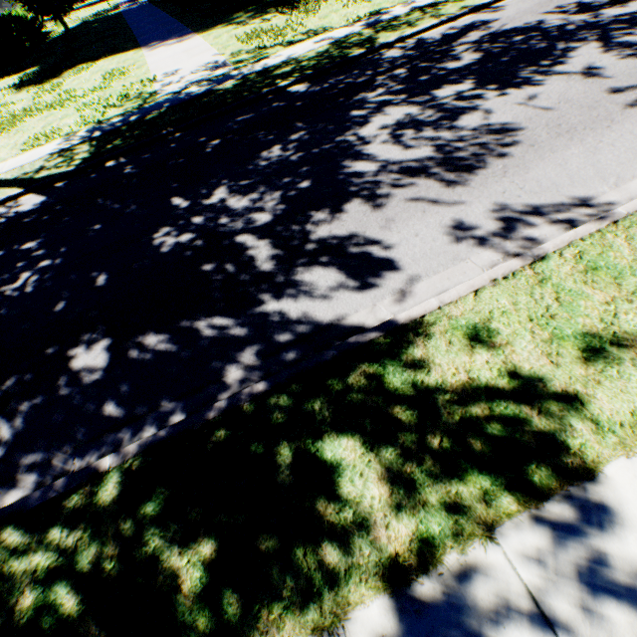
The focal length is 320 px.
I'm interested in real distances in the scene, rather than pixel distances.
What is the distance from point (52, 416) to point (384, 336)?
429cm

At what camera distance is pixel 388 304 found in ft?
13.1

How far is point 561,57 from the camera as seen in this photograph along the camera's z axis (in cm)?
687

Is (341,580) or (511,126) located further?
(511,126)

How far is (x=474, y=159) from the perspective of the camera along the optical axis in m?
5.37

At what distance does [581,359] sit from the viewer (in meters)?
3.00

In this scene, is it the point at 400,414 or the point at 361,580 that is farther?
the point at 400,414

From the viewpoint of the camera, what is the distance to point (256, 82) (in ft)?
32.6

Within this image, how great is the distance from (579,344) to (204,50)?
61.1 ft

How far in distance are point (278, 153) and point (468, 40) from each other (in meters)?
6.48

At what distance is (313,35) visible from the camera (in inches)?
479

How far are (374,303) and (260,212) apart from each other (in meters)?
3.01

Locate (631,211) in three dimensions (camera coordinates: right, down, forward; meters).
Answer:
(3.84, -1.31, 3.91)

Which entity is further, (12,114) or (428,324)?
(12,114)

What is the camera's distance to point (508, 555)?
231 cm

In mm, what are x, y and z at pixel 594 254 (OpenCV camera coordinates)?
(3171, -737, 3656)

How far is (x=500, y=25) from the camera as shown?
876 centimetres

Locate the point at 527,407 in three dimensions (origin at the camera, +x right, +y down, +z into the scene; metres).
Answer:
(1.87, 0.80, 2.86)

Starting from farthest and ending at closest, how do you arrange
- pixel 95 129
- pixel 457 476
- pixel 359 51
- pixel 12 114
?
pixel 12 114 → pixel 95 129 → pixel 359 51 → pixel 457 476

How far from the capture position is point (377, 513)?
262 centimetres

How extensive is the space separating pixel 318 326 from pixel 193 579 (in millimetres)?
2678

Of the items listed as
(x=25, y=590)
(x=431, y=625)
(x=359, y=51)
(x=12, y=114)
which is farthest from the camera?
(x=12, y=114)

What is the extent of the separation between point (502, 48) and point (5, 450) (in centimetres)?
1236
